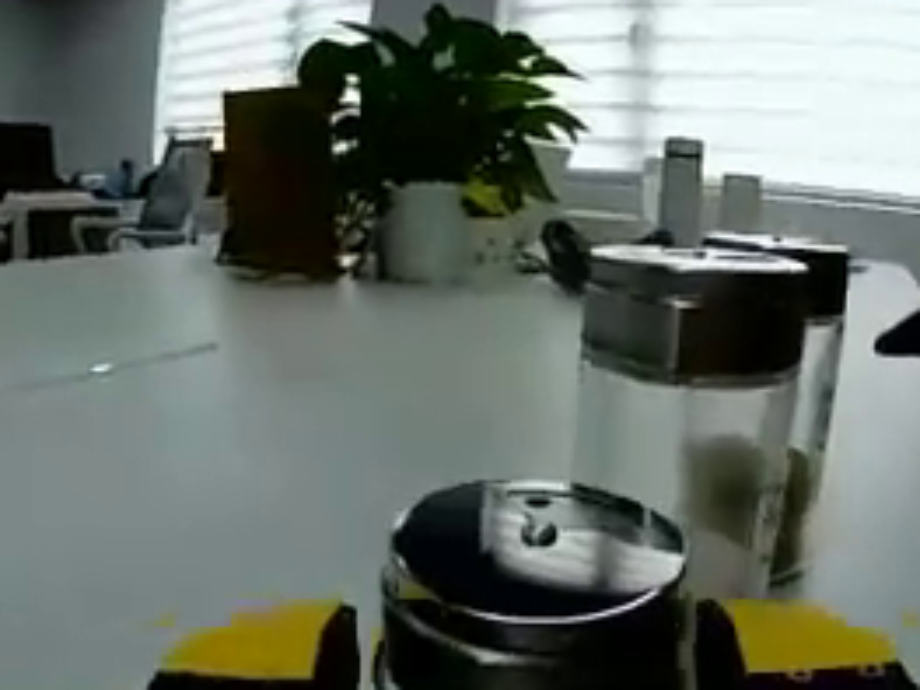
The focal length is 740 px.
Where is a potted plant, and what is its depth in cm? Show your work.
Position in the image: (432, 138)
Edges: (338, 173), (554, 103)
Apparent span = √((554 − 338)² + (173 − 103)²) = 227 px
True span ≈ 29.8 cm
Depth = focal length × true span ÷ apparent span = 740 × 29.8 ÷ 227 = 97.1 cm
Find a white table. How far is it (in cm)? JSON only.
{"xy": [92, 502], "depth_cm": 25.5}
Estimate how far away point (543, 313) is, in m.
0.769
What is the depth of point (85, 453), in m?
0.303
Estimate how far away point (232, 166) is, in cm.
96.1
